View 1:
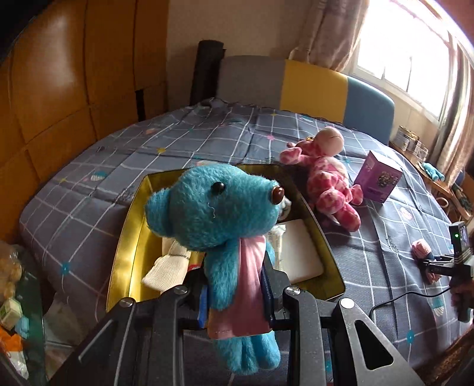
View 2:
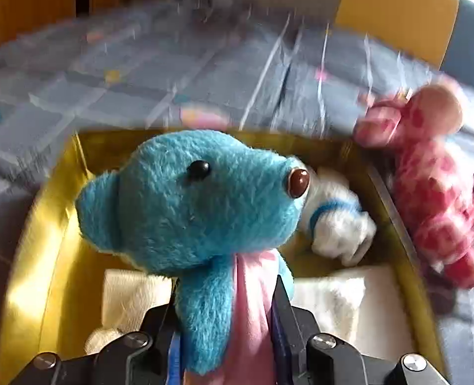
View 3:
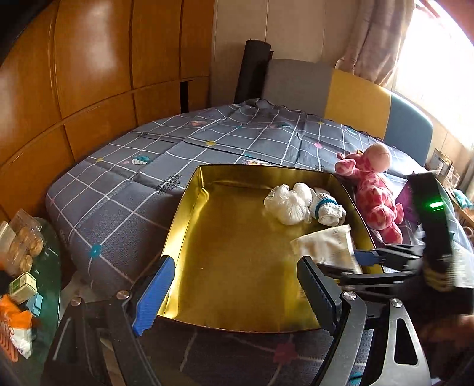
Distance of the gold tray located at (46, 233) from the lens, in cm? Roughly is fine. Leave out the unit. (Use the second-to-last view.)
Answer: 20
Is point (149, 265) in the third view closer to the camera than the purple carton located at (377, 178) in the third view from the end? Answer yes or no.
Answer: yes
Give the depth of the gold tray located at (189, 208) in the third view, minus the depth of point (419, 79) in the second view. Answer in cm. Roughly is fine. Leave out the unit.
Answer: -35
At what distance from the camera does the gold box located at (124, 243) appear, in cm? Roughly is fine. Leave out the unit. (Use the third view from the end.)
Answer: 22
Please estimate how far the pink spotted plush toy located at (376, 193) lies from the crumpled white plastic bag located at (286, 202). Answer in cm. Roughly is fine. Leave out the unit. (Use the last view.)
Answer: 18
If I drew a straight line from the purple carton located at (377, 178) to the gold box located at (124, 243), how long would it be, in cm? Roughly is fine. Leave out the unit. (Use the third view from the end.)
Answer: 55
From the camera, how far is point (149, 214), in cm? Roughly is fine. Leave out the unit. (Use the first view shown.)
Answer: 9
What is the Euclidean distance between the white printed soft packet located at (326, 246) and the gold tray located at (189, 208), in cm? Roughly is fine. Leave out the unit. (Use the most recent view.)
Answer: 22
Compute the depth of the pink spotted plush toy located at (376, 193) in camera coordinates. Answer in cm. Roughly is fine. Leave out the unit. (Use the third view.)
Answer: 25
